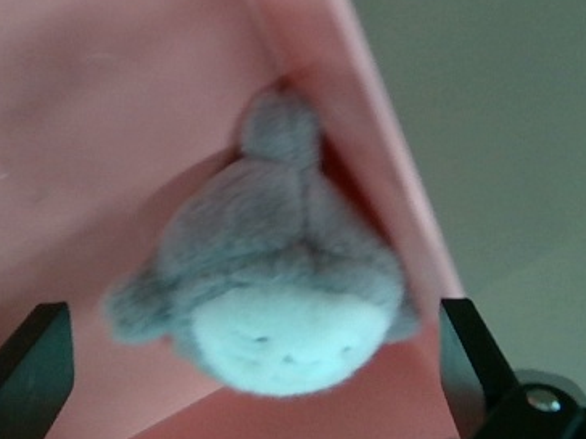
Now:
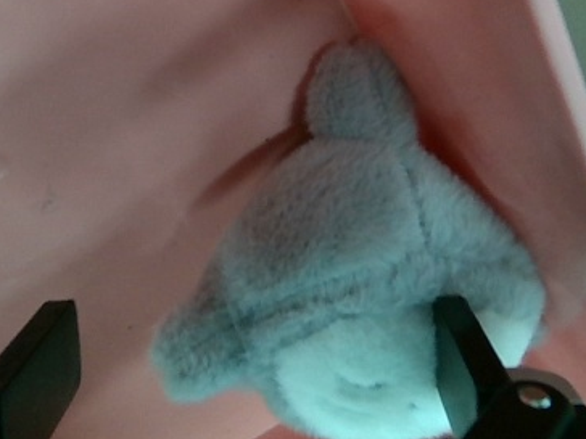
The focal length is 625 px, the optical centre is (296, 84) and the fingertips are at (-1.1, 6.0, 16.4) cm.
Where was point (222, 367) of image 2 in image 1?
[153, 318]
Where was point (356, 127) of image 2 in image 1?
[270, 151]
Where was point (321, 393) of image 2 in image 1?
[223, 343]
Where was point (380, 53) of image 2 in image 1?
[299, 100]
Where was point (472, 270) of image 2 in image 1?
[338, 261]
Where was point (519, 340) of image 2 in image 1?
[377, 319]
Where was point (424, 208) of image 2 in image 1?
[308, 213]
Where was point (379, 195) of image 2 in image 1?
[275, 200]
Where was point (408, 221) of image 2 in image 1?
[293, 221]
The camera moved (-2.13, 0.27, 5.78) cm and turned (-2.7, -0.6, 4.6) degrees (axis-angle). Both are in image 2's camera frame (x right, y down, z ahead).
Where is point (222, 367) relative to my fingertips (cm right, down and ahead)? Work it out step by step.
Match in image 1: (153, 318)
Lens distortion: small
With the camera's turn undone = (153, 318) rotated by (2.7, 0.6, -4.6) degrees = (180, 295)
Shift in y = 295 - 367 = -72 px
Pixels from centre = 295 - 84 = 211 px
Depth = (focal length × move down - pixels from centre × move ahead) / shift = (625 × 0.27 - 211 × 5.78) / (-72) = (168.75 - 1219.58) / (-72) = -1050.83 / (-72) = 14.6 cm
Right of the camera = (x - centre x) × depth / focal length = (222 - 296) × 14.6 / 625 = -1.7 cm
Down from the camera = (y - centre y) × depth / focal length = (367 - 84) × 14.6 / 625 = 6.6 cm
Offset = (right, down, depth) - fingertips = (-1.7, 6.6, 14.6) - (-1.1, 6.0, 16.4) = (-0.6, 0.6, -1.8) cm
Would closing now pinch that exact spot? yes
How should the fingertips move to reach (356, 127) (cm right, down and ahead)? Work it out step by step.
Match in image 1: (270, 151)
Lens distortion: small
With the camera's turn undone = (270, 151) rotated by (2.7, 0.6, -4.6) degrees = (281, 123)
Shift in x = 281 - 356 = -75 px
Pixels from centre = 281 - 296 = -15 px
Depth = (focal length × move right - pixels from centre × move ahead) / shift = (625 × (-2.13) - (-15) × 5.78) / (-75) = (-1331.25 - (-86.7)) / (-75) = -1244.55 / (-75) = 16.6 cm
Right of the camera = (x - centre x) × depth / focal length = (356 - 296) × 16.6 / 625 = 1.6 cm
Down from the camera = (y - centre y) × depth / focal length = (127 - 84) × 16.6 / 625 = 1.1 cm
Offset = (right, down, depth) - fingertips = (1.6, 1.1, 16.6) - (-1.1, 6.0, 16.4) = (2.7, -4.9, 0.2) cm
Would closing now pinch that exact spot? no
